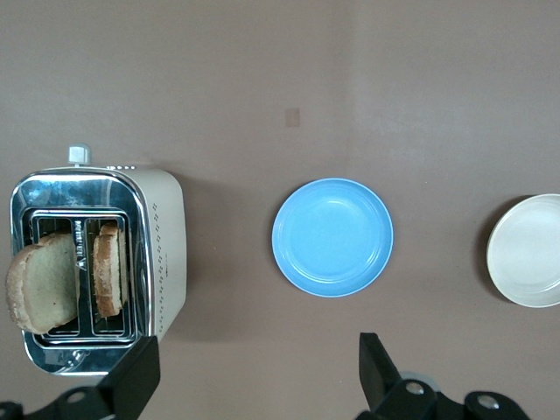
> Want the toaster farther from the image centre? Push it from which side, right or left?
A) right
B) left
A
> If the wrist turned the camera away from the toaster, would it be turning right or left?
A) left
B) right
B
